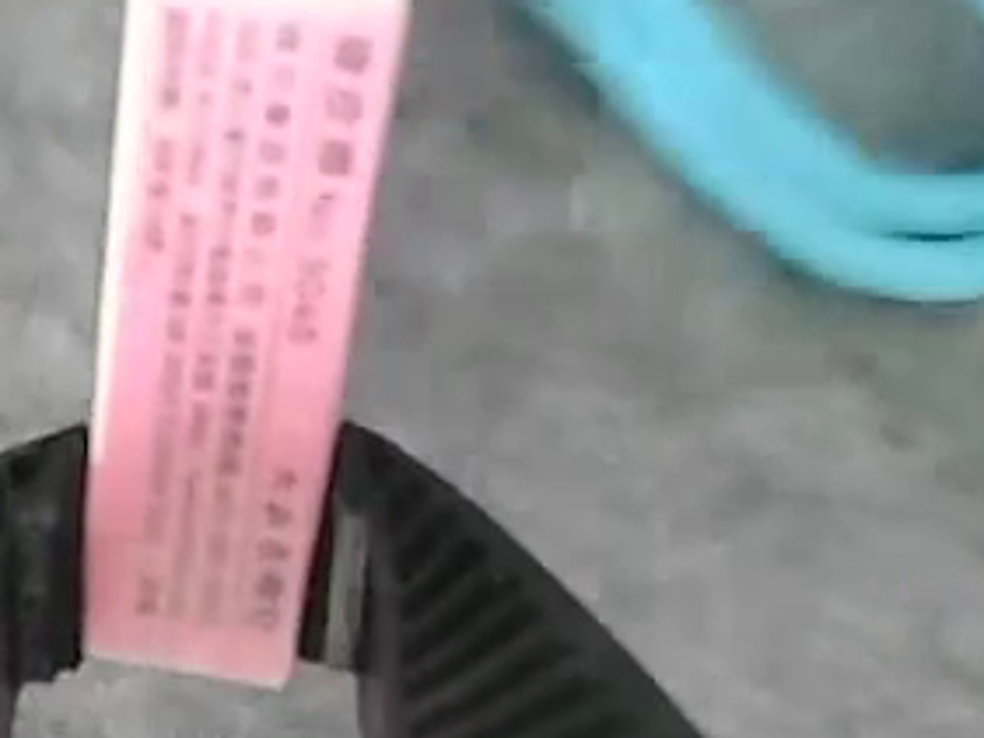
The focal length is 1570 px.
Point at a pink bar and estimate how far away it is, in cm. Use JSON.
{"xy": [225, 302], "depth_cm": 11.3}
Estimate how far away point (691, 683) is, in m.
0.165
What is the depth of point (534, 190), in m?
0.143
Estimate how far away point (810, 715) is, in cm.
16.6
